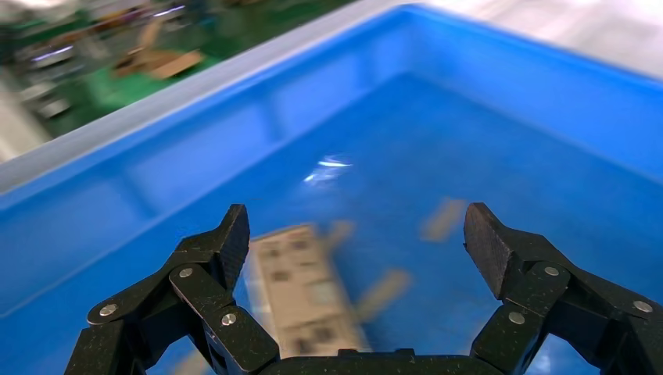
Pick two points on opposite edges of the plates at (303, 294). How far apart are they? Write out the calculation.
Real size ≈ 4.5 cm
Opposite edges: (262, 308), (339, 282)
Size in the image = sqrt((339 - 262)^2 + (308 - 282)^2) = 81 px
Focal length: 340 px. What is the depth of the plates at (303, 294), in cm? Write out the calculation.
Depth = focal length * real size / size in the image = 340 * 4.5 / 81 = 18.9 cm
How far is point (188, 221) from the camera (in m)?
0.264
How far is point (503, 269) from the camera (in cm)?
12.1
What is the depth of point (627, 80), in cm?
25.1
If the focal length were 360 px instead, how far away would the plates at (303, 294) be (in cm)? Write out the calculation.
Depth = focal length * real size / size in the image = 360 * 4.5 / 81 = 20.0 cm
